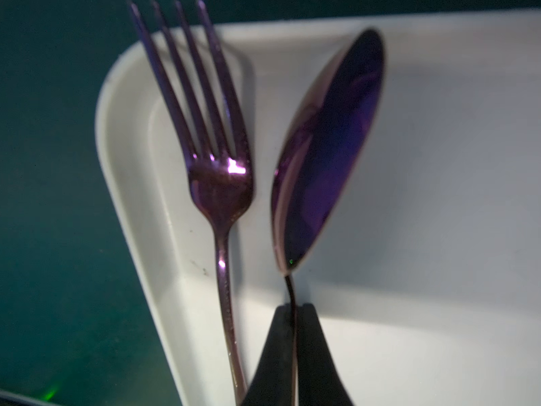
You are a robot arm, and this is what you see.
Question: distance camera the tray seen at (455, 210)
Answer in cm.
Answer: 6.8 cm.

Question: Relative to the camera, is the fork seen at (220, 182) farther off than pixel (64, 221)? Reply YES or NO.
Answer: NO.

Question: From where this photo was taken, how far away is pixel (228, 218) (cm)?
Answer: 8.3 cm.

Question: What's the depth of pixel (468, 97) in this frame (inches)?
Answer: 2.2 in.

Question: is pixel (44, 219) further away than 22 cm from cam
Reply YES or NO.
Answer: NO.

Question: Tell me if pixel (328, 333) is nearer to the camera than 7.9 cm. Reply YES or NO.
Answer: NO.

